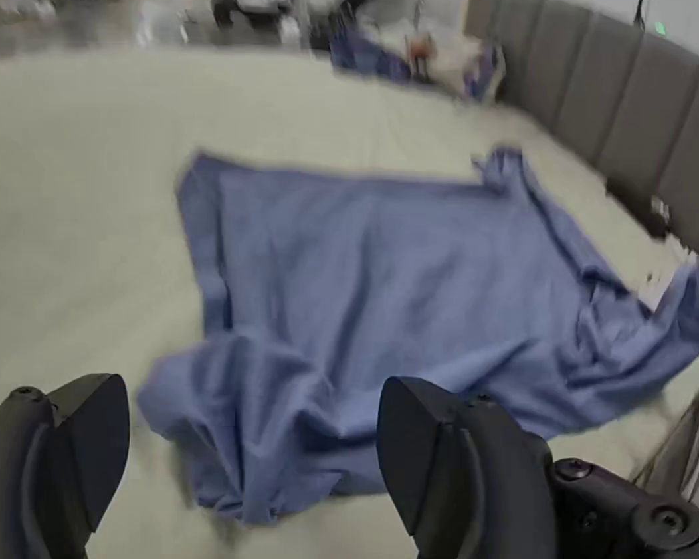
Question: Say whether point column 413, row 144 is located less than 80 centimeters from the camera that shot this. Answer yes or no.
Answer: Yes.

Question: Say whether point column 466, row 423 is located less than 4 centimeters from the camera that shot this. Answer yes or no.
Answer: No.

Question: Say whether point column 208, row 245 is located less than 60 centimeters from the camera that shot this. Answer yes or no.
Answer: Yes.

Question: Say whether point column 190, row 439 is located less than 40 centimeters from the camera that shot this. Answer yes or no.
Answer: Yes.

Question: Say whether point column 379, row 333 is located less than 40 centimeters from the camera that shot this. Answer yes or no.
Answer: Yes.

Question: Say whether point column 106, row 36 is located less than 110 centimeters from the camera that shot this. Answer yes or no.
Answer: No.

